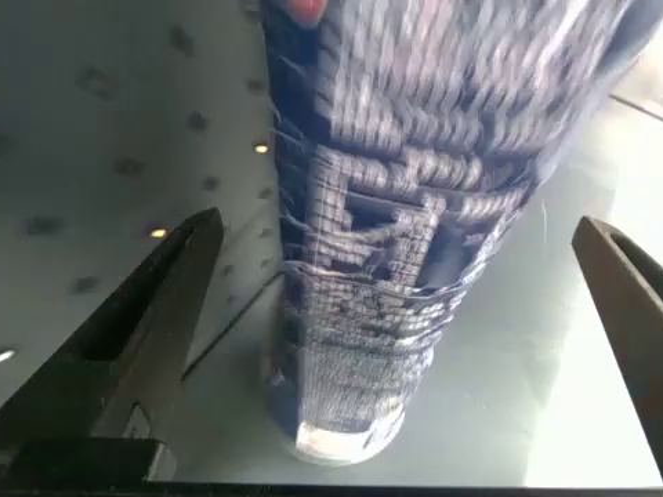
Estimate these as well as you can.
(1) Estimate the camera's range to the point at x=6, y=58.
Solution: The distance from the camera to the point at x=6, y=58 is 8.2 cm.
(2) Depth of the point at x=557, y=283 from the viewer?
Solution: Judging by eye, the point at x=557, y=283 is 26.2 cm from the camera.
(3) Which object has the greater depth, the point at x=357, y=460 or the point at x=658, y=166?
Solution: Between the point at x=357, y=460 and the point at x=658, y=166, the one lying at greater depth is the point at x=658, y=166.
(4) Is the point at x=633, y=435 less than 9 cm away from where the picture was taken? Answer yes or no.
Solution: no
